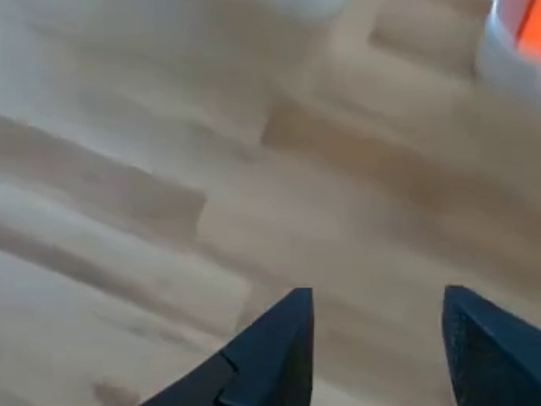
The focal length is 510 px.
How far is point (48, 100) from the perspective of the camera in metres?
0.381

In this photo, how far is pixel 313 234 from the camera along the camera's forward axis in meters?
0.343

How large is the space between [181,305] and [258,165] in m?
0.109

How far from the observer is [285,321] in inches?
3.41

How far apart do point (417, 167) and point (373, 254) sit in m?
0.066

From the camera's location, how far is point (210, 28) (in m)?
0.366

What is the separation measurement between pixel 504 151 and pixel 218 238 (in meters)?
0.203

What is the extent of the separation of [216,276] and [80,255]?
0.097 meters

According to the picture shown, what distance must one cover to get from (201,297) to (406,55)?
0.714ft

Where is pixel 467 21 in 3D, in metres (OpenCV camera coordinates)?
(0.136, -0.126, 0.337)

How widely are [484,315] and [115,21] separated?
0.360 meters

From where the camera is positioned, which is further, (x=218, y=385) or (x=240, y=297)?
(x=240, y=297)

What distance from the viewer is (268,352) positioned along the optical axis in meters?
0.075

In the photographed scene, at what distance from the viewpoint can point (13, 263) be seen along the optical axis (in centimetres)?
37.5

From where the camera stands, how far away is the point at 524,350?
0.070 m

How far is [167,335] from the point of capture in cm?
35.3

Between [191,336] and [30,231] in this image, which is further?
[30,231]

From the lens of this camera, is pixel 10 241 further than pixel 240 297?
Yes

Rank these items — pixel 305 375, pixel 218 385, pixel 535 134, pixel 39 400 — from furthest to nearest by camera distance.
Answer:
pixel 39 400 → pixel 535 134 → pixel 305 375 → pixel 218 385

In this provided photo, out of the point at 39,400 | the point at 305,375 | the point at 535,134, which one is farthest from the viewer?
the point at 39,400

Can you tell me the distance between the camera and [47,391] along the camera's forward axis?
36.3 centimetres

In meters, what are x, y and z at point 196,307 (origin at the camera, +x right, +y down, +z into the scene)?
(-0.049, 0.071, 0.351)

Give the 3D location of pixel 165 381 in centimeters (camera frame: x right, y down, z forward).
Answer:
(-7.0, 12.1, 35.0)
